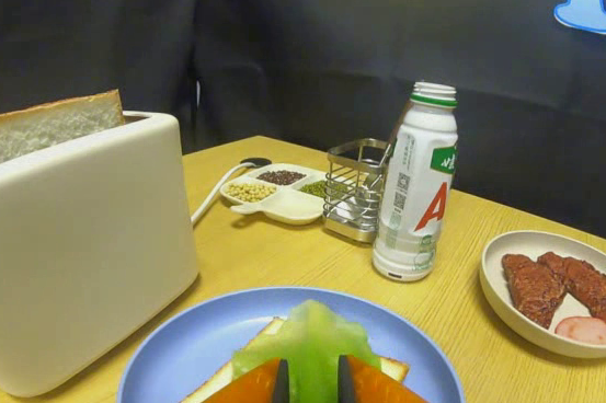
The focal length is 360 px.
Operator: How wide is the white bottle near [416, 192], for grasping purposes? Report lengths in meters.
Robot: 0.059 metres
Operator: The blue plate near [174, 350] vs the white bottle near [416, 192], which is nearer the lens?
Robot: The blue plate
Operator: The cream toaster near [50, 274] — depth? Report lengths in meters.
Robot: 0.165 metres
